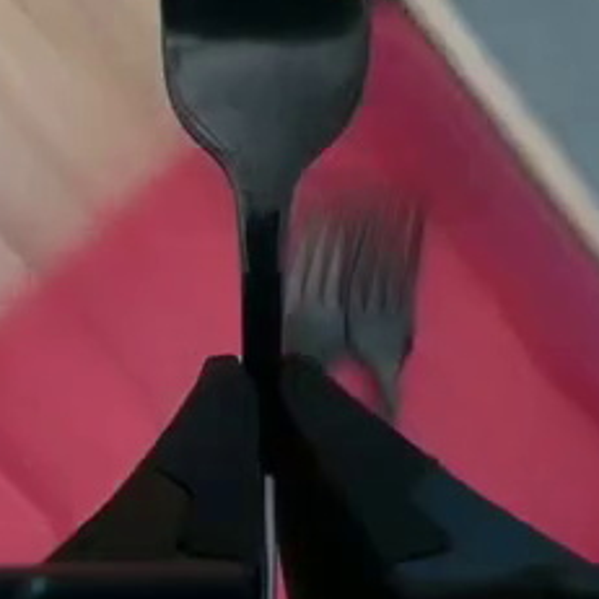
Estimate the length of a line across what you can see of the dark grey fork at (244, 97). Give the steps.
Real size ≈ 2.2 cm
Edges: (172, 97), (359, 97)
Size in the image = 359 − 172 = 187 px
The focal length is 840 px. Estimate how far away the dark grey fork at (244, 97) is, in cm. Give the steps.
Distance from the camera = focal length × real size ÷ size in the image = 840 × 2.2 ÷ 187 = 9.9 cm
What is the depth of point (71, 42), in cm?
28.2
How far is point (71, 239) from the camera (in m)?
0.28
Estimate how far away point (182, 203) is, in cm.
29.0
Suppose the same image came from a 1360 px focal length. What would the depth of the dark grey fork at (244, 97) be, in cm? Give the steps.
Distance from the camera = focal length × real size ÷ size in the image = 1360 × 2.2 ÷ 187 = 16.0 cm
